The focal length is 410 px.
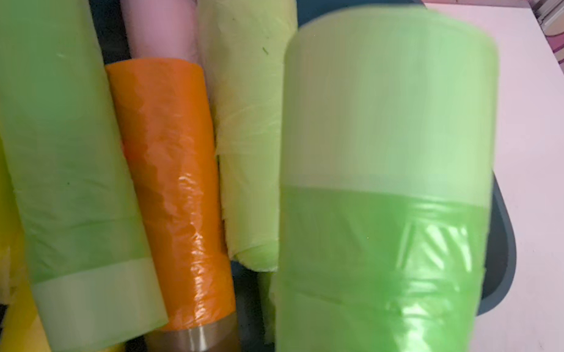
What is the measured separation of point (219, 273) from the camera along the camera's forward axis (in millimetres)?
210

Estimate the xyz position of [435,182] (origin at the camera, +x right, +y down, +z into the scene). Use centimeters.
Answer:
(2.5, 0.1, 6.3)

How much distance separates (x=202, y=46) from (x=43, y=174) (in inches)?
4.38

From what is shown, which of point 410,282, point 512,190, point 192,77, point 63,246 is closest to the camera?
point 410,282

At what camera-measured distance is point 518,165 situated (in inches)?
15.50

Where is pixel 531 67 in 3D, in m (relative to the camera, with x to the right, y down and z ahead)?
(0.305, -0.124, 0.469)

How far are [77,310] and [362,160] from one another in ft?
0.473

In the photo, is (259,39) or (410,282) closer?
(410,282)

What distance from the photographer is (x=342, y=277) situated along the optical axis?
64mm

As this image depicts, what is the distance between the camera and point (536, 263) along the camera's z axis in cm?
34.8

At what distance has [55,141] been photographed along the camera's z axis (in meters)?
0.177

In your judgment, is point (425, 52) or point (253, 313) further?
point (253, 313)

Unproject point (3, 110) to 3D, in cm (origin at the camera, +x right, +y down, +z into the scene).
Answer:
(-10.3, -2.2, 18.0)

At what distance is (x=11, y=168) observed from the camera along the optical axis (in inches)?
7.03

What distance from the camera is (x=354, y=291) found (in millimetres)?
63

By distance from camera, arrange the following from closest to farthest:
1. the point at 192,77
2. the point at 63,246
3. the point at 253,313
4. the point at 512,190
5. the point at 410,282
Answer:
the point at 410,282 → the point at 63,246 → the point at 192,77 → the point at 253,313 → the point at 512,190

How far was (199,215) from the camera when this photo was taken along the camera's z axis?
0.207 meters

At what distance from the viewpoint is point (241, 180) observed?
0.208 meters

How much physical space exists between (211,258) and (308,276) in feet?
0.479

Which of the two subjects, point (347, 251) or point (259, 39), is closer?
point (347, 251)

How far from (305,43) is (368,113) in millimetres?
17

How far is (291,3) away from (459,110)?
0.623 feet
